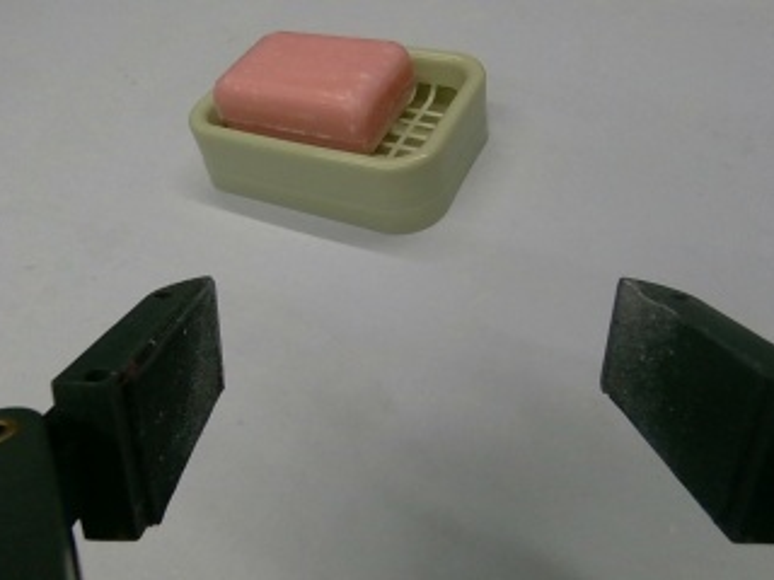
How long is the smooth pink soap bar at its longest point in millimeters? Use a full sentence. The maximum extent of the smooth pink soap bar is roughly 82 millimeters.
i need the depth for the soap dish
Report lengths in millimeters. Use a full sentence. Measured from the camera, the soap dish is 201 millimeters away.
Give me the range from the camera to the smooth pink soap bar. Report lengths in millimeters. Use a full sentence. Measured from the camera, the smooth pink soap bar is 213 millimeters away.
